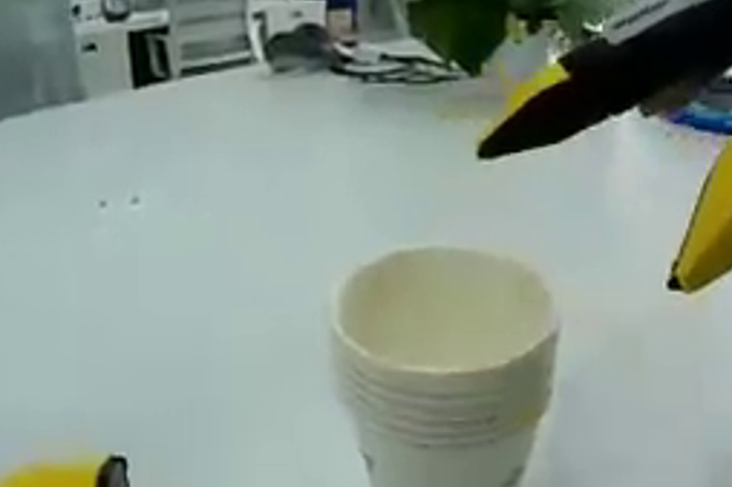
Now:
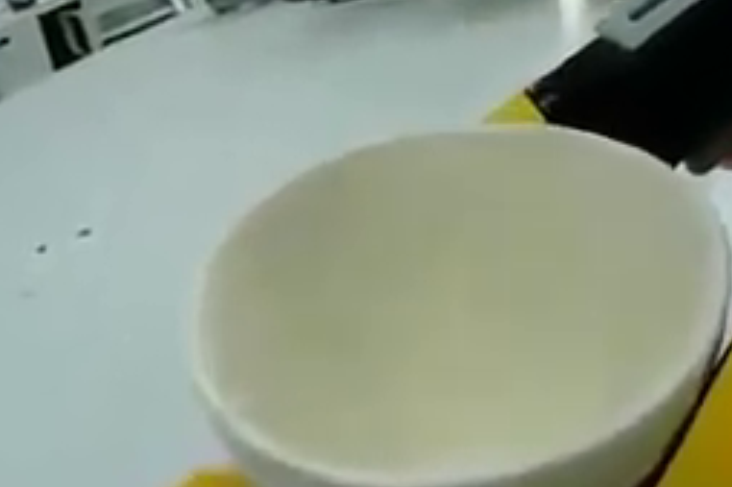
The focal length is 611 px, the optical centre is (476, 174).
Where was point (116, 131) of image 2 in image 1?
[174, 144]
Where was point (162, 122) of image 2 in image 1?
[208, 146]
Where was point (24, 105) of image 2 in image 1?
[107, 109]
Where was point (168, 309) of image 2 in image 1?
[176, 248]
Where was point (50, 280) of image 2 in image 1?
[107, 222]
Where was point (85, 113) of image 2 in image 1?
[154, 127]
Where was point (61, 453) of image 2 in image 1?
[90, 301]
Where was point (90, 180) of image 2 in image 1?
[148, 172]
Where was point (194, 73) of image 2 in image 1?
[242, 116]
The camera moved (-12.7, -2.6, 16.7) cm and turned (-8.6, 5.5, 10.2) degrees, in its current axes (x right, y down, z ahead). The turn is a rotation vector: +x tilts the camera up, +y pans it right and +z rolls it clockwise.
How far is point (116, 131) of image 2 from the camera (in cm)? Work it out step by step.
Same point in image 1: (174, 144)
Lens distortion: too large to triangulate
Depth by eye: about 49.6 cm
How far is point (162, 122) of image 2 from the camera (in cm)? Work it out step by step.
Same point in image 1: (208, 146)
Lens distortion: too large to triangulate
Depth by eye: about 49.5 cm
